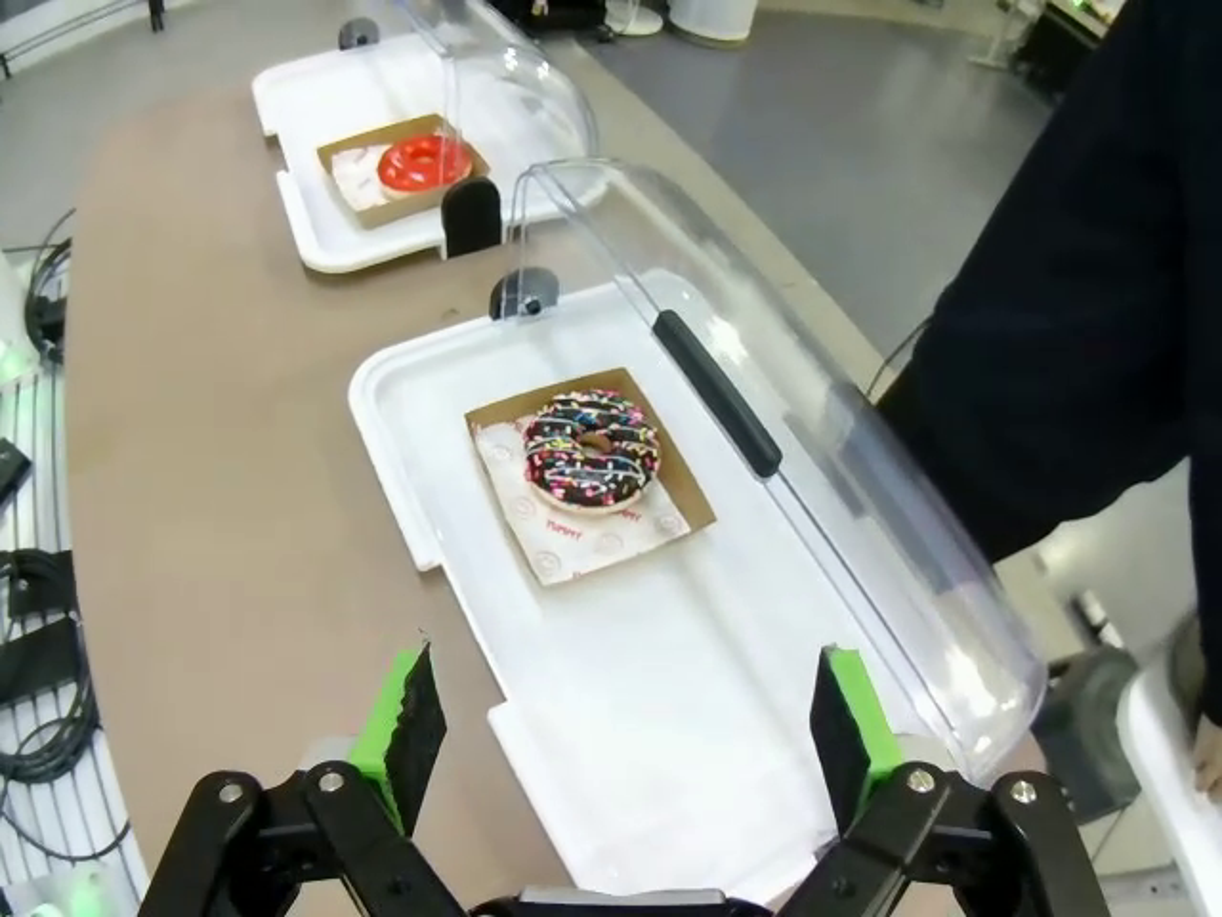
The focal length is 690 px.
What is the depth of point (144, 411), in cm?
47.5
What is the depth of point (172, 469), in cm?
45.4
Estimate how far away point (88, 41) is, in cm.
239.7
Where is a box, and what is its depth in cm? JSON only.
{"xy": [569, 562], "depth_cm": 45.3}
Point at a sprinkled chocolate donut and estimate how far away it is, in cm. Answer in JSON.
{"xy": [596, 419], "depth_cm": 47.7}
